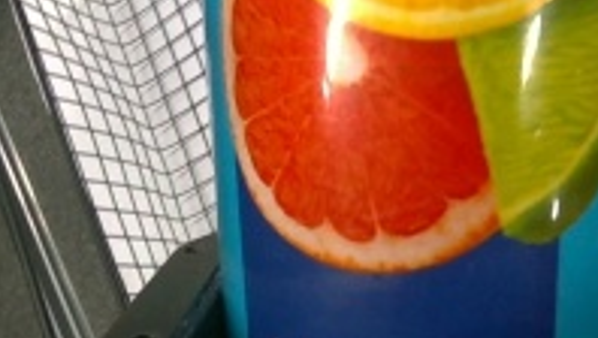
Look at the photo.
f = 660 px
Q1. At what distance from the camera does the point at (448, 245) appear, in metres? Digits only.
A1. 0.060

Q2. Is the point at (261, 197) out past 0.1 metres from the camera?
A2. no

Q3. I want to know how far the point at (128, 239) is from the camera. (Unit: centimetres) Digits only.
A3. 32.3

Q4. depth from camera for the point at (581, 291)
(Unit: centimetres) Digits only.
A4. 5.9

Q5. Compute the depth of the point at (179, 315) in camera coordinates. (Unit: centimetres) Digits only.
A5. 7.6

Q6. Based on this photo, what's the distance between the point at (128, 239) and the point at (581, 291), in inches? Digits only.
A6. 11.2

